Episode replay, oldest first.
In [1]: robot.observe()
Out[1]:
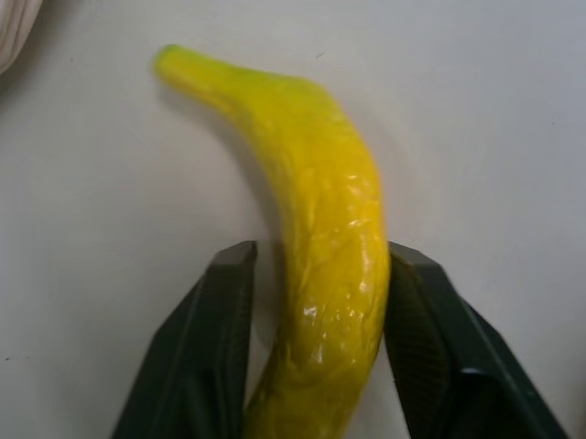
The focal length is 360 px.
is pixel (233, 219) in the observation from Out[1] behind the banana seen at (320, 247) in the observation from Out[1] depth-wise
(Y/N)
Y
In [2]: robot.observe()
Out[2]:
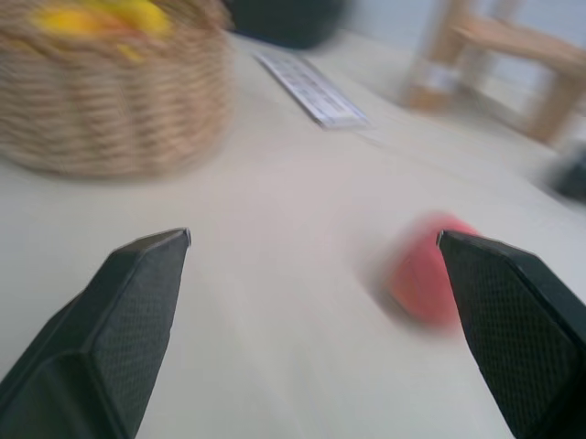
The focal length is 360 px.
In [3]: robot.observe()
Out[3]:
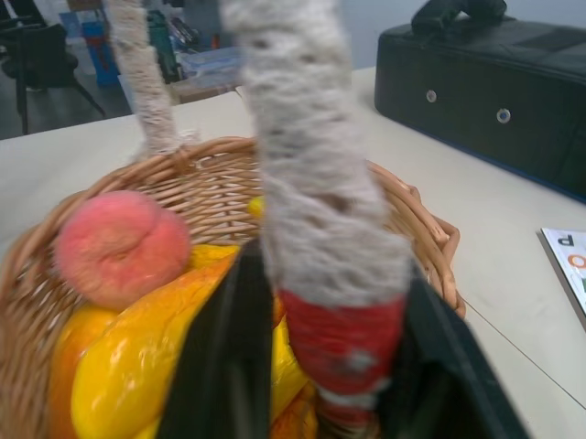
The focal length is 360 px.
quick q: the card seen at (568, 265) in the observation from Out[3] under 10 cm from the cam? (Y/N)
N
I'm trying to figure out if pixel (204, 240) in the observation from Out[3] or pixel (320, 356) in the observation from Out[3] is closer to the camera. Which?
Pixel (320, 356) in the observation from Out[3] is in front.
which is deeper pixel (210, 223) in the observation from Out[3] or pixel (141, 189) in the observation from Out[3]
My answer is pixel (210, 223) in the observation from Out[3].
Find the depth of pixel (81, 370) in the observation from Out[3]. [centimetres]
About 12.5 cm from the camera.
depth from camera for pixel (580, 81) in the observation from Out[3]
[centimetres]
The depth is 29.2 cm.
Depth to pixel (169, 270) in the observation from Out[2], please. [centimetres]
8.7 cm or so.
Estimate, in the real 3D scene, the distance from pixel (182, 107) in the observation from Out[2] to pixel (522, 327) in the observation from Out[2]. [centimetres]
The distance is about 25.5 cm.
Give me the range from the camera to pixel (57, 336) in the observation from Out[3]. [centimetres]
The depth is 17.5 cm.
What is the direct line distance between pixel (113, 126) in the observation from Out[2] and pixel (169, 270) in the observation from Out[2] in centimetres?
Close to 18.9 cm.
